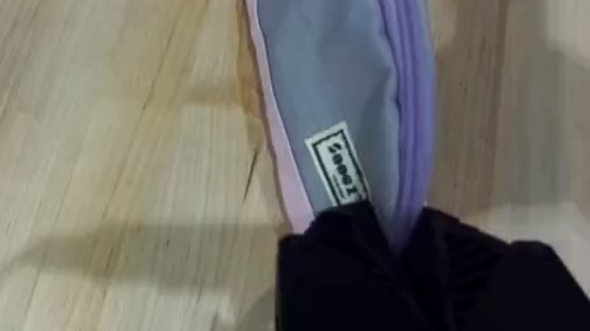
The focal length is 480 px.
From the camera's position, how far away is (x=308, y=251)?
0.516 ft

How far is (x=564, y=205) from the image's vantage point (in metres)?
0.283

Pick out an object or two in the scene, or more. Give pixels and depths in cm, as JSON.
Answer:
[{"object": "bag", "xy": [344, 83], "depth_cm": 19.1}]

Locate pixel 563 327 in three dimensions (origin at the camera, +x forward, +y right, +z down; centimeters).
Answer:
(12.9, 7.1, 4.3)

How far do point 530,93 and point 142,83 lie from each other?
231mm

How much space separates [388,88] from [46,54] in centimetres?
19.5

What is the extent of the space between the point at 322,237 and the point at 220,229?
0.326 feet

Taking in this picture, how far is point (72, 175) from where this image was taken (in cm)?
24.7

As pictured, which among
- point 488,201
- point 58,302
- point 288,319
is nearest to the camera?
point 288,319

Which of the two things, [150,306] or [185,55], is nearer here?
[150,306]

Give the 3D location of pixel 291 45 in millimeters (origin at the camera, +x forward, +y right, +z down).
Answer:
(207, -2, -51)

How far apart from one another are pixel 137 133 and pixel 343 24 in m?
0.130

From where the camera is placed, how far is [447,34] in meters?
0.303

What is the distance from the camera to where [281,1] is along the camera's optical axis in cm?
21.0

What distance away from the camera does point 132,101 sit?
26.2 cm

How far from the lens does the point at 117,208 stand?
24.5cm

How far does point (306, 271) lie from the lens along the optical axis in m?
0.149

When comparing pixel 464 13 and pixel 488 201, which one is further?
pixel 464 13
